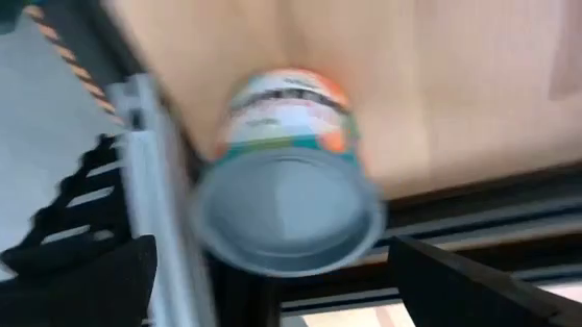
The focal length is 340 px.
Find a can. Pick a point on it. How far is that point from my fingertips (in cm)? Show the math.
Where the fingertips would meet: pixel (278, 247), depth ~ 10.9 cm
Can: pixel (288, 209), depth ~ 12.5 cm
Forward = object depth - fingertip depth = 12.5 - 10.9 = 1.6 cm
Right of the fingertips ~ 0.5 cm
Down from the fingertips ~ -1.1 cm
Total distance = sqrt(forward**2 + right**2 + down**2) = sqrt(1.6**2 + 0.5**2 + (-1.1)**2) = 2.0 cm
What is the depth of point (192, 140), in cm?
17.2
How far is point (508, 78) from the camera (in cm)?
13.4
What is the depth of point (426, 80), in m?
0.14
